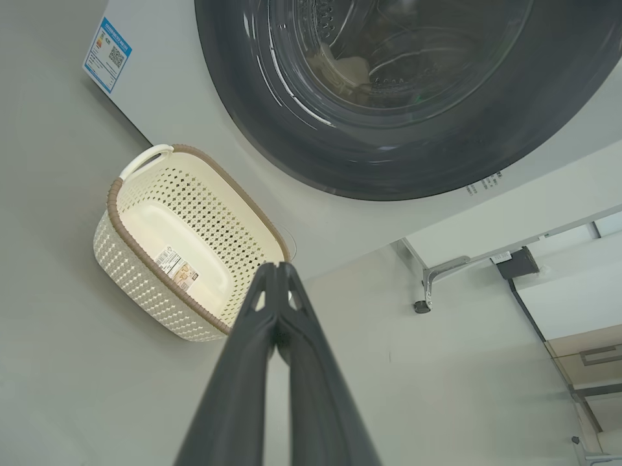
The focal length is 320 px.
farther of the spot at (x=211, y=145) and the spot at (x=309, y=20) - The spot at (x=211, y=145)
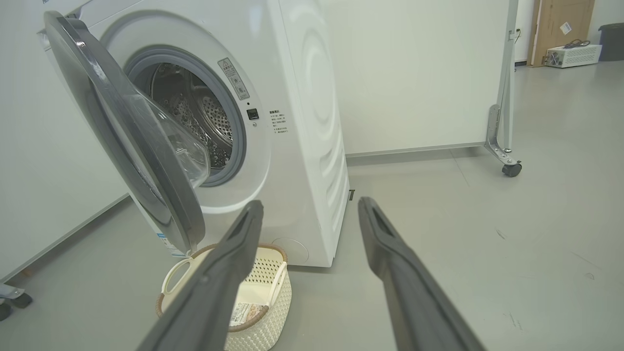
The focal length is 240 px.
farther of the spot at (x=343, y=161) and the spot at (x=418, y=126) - The spot at (x=418, y=126)
